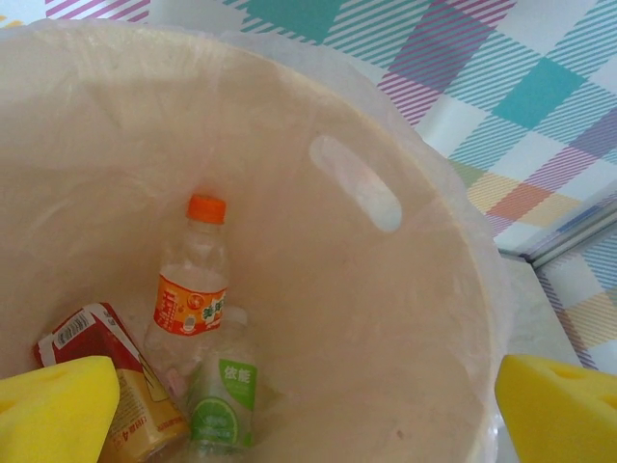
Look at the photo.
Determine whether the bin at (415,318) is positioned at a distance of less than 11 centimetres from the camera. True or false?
False
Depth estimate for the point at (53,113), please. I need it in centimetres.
20
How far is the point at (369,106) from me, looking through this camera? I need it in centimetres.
26
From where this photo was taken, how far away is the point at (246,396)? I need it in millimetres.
353
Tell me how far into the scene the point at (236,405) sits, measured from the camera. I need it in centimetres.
34
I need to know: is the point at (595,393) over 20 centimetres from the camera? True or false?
False
